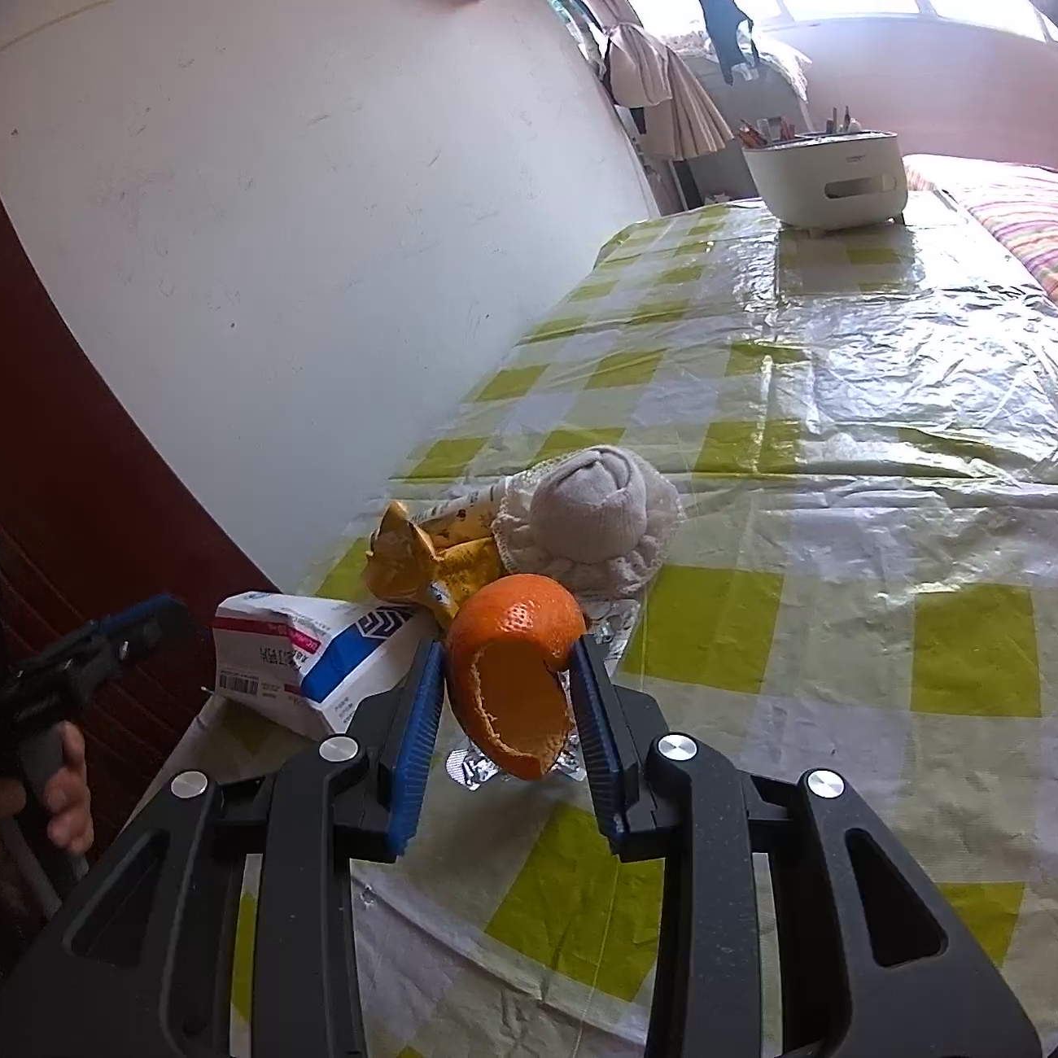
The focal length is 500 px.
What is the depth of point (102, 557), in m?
0.266
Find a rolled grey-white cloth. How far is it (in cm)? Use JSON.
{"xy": [599, 505], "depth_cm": 20.8}
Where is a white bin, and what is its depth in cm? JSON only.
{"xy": [827, 180], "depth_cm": 36.3}
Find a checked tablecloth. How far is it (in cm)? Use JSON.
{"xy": [827, 489], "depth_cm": 19.7}
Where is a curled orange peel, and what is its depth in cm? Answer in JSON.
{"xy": [518, 652], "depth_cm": 11.5}
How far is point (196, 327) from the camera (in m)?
0.426
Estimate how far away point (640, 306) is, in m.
0.454
